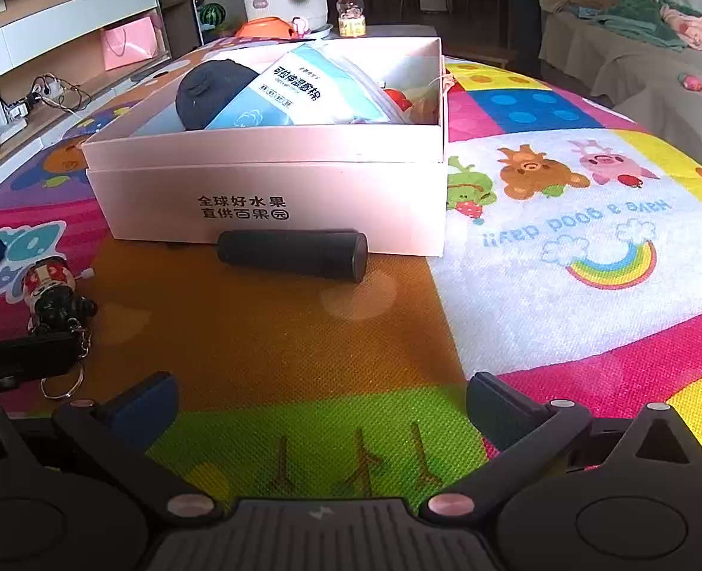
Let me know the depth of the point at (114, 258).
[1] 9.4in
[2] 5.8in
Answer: [1] 9.4in
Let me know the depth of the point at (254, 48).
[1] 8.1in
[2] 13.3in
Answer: [2] 13.3in
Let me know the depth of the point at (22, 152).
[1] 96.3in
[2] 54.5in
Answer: [2] 54.5in
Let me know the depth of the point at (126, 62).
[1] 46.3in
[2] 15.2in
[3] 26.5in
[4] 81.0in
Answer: [4] 81.0in
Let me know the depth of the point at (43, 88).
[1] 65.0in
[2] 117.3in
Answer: [1] 65.0in
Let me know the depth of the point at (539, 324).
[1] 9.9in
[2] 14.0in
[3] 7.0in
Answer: [3] 7.0in
